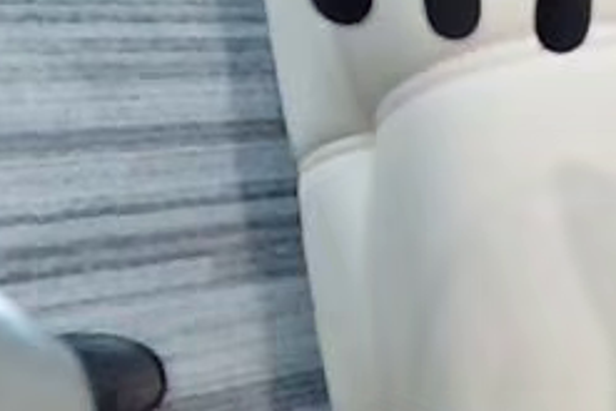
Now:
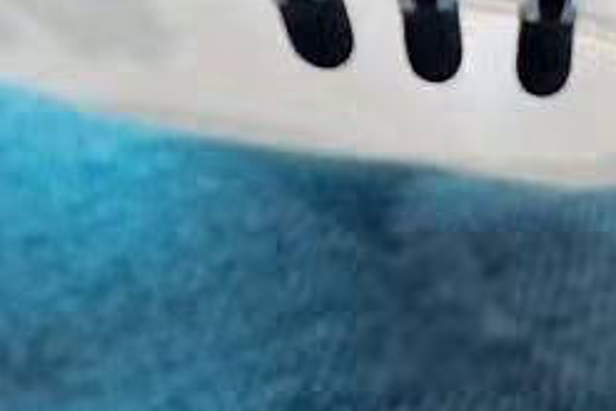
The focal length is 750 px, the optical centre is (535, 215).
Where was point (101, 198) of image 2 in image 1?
out of view
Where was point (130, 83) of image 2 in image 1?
out of view
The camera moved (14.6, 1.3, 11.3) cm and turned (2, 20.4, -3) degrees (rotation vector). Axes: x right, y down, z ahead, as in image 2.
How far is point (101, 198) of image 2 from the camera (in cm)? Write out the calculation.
In image 1: out of view, so can't triangulate
Depth by eye ≈ 11.8 cm
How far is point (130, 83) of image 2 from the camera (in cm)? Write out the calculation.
In image 1: out of view, so can't triangulate
Depth by eye ≈ 24.2 cm
